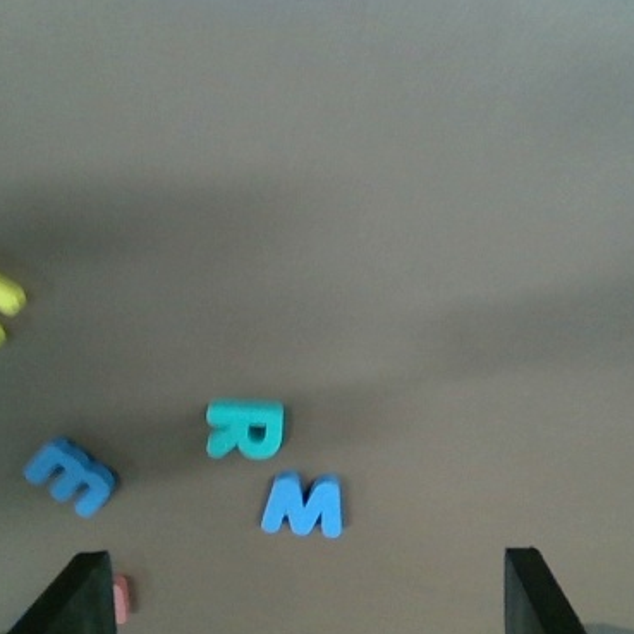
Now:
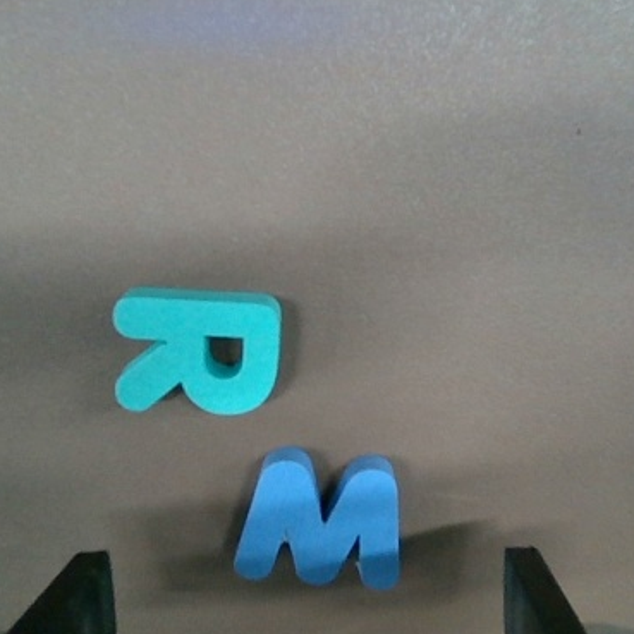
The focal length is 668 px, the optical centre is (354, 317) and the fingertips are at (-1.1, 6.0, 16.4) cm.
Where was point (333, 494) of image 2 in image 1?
[309, 493]
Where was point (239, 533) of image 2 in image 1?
[263, 511]
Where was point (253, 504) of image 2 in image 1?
[270, 497]
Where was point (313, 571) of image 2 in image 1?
[299, 528]
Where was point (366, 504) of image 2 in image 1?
[325, 497]
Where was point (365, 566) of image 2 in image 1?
[324, 526]
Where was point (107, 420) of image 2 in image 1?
[202, 460]
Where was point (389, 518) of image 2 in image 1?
[335, 504]
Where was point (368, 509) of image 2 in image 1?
[325, 500]
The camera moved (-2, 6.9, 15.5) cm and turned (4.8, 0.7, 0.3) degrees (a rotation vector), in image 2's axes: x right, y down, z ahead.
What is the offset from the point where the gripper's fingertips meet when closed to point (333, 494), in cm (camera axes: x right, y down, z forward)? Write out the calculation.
Match in image 1: (309, 493)
Lens distortion: small
With the camera's turn undone = (309, 493) rotated by (-4.8, -0.7, -0.3) degrees = (301, 555)
Shift in y = 555 - 494 = 61 px
Pixels from centre = 555 - 317 = 238 px
Depth = (focal length * move down - pixels from centre * move ahead) / shift = (668 * 6.9 - 238 * 15.5) / 61 = (4609.2 - 3689) / 61 = 920.2 / 61 = 15.1 cm
Right of the camera = (x - centre x) * depth / focal length = (333 - 354) * 15.1 / 668 = -0.5 cm
Down from the camera = (y - centre y) * depth / focal length = (494 - 317) * 15.1 / 668 = 4.0 cm
Offset = (right, down, depth) - fingertips = (-0.5, 4.0, 15.1) - (-1.1, 6.0, 16.4) = (0.6, -2.0, -1.3) cm
Between the fingers? no
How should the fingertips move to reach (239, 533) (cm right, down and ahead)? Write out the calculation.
Match in image 1: (263, 511)
Lens distortion: small
With the camera's turn undone = (263, 511) rotated by (-4.8, -0.7, -0.3) degrees = (253, 574)
Shift in y = 574 - 533 = 41 px
Pixels from centre = 574 - 317 = 257 px
Depth = (focal length * move down - pixels from centre * move ahead) / shift = (668 * 6.9 - 257 * 15.5) / 41 = (4609.2 - 3983.5) / 41 = 625.7 / 41 = 15.3 cm
Right of the camera = (x - centre x) * depth / focal length = (239 - 354) * 15.3 / 668 = -2.6 cm
Down from the camera = (y - centre y) * depth / focal length = (533 - 317) * 15.3 / 668 = 4.9 cm
Offset = (right, down, depth) - fingertips = (-2.6, 4.9, 15.3) - (-1.1, 6.0, 16.4) = (-1.5, -1.1, -1.1) cm
Between the fingers? maybe
